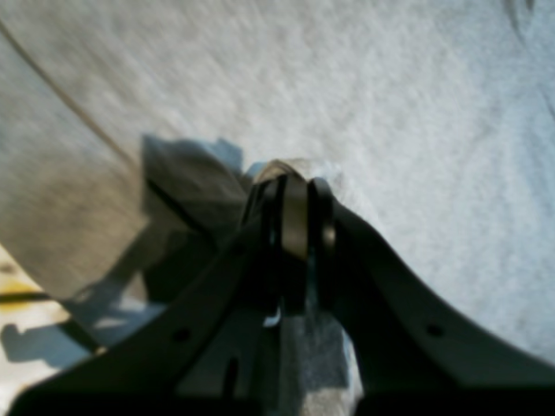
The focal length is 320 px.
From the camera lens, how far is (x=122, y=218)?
0.14 metres

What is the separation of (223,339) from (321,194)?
2.15 inches

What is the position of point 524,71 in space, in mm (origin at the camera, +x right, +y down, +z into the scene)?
(220, -121, 262)

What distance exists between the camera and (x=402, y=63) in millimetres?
201

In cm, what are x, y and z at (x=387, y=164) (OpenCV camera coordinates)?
(6.9, -2.7, 19.3)

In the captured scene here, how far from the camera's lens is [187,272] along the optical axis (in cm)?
14.5

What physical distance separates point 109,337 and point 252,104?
0.12 m

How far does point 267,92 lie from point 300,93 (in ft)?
0.06

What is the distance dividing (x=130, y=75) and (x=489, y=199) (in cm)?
25.1

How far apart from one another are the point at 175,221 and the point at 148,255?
18 mm

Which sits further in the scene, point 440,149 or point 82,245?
point 440,149

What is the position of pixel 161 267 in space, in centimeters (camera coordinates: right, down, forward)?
(-4.9, 2.6, 14.0)

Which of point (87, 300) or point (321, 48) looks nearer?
point (87, 300)

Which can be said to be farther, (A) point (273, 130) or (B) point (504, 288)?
(B) point (504, 288)

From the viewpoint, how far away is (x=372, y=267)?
0.238 ft

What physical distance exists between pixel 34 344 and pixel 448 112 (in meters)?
0.26

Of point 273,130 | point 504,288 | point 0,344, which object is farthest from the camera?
point 504,288

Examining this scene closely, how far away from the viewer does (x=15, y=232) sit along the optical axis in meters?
0.12

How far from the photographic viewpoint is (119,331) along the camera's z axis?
0.13 m

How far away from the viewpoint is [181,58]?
145 mm

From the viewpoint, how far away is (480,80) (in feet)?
0.77

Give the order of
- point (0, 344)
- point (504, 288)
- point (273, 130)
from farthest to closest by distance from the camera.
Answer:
point (504, 288) > point (273, 130) > point (0, 344)

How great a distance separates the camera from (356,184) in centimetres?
18.2
